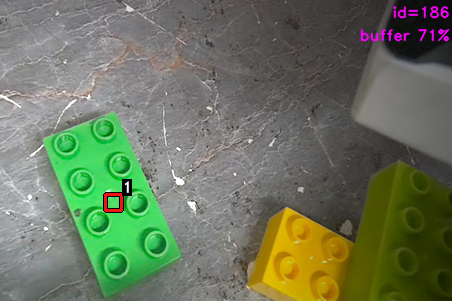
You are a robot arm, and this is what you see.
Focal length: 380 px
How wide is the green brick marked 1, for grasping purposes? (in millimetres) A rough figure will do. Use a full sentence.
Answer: The real width of the green brick marked 1 is roughly 32 millimeters.
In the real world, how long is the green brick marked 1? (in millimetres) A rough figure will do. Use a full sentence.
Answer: The span of the green brick marked 1 along its longest direction is 63 millimeters.
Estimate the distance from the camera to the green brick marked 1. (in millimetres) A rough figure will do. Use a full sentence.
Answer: The camera is separated from the green brick marked 1 by 150 millimeters.
